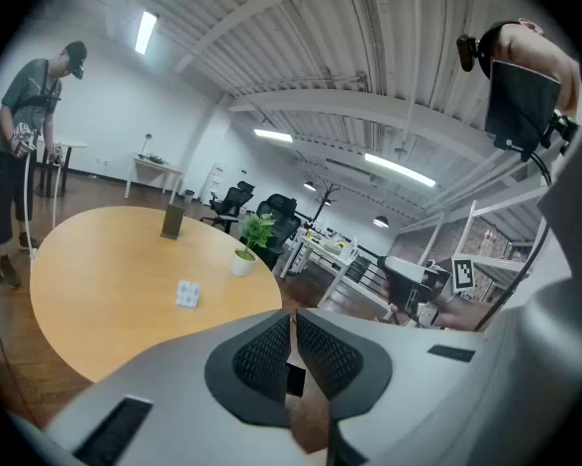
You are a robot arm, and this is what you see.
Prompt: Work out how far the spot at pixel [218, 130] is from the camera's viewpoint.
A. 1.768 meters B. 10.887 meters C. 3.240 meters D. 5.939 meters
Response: C. 3.240 meters

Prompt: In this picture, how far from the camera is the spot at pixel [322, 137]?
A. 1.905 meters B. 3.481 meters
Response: B. 3.481 meters

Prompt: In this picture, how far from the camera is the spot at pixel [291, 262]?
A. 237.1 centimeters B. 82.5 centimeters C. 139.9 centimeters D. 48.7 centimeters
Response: A. 237.1 centimeters

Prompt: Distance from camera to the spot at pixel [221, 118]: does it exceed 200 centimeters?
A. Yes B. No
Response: A. Yes

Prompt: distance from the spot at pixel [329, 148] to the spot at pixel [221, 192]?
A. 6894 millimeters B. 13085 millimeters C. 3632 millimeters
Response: C. 3632 millimeters

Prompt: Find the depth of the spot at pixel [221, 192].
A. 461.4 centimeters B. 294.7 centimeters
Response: A. 461.4 centimeters

